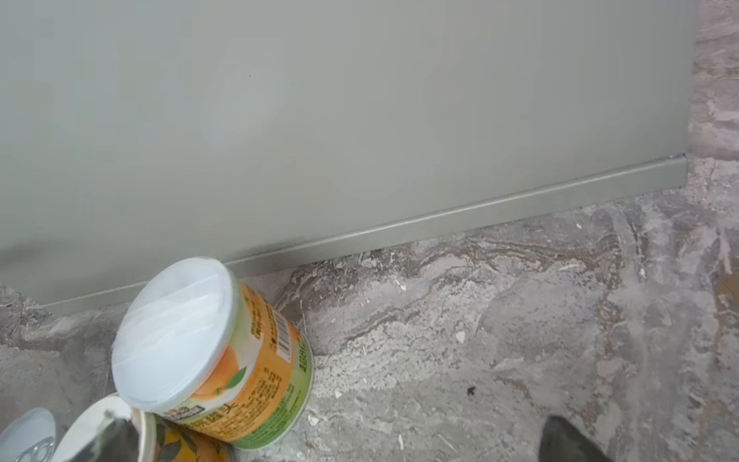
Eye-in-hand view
Tell me the distance between the camera and the surface at (179,305). In cm, please. The surface at (179,305) sits about 22.0cm away.
Tell me the distance between the camera and the surface at (236,252). In cm, please. The surface at (236,252) sits about 31.6cm away.
Tell me the distance between the camera and the surface at (443,22). In cm, please. The surface at (443,22) sits about 17.1cm away.
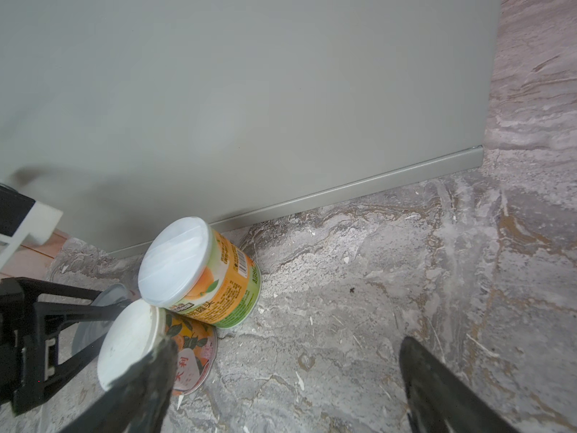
Tell me the distance between the camera and the surface at (473,180). In cm, please. The surface at (473,180) sits about 20.5cm away.
Tell me the distance between the camera and the surface at (117,95). In cm, please. The surface at (117,95) sits about 17.9cm away.
Tell me the distance between the camera and the surface at (87,123). In cm, please. The surface at (87,123) sits about 20.1cm away.
